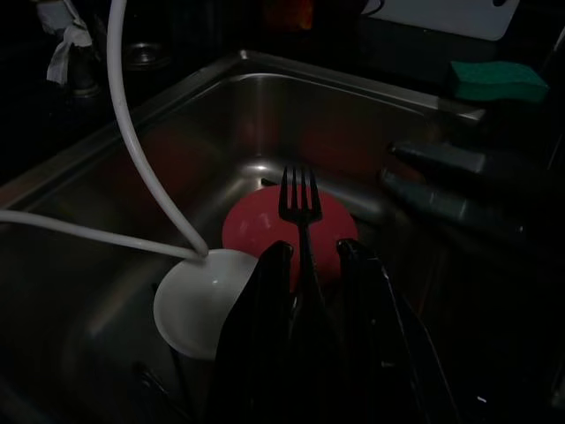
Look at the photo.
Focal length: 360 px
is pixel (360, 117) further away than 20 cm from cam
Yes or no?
Yes.
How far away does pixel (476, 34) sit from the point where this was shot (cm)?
Around 61.8 cm.
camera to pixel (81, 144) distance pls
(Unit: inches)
Around 14.5 in.
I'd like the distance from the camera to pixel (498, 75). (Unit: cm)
Around 46.4 cm.
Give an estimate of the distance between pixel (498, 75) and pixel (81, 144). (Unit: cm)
Around 51.3 cm.
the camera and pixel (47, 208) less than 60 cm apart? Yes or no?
Yes.
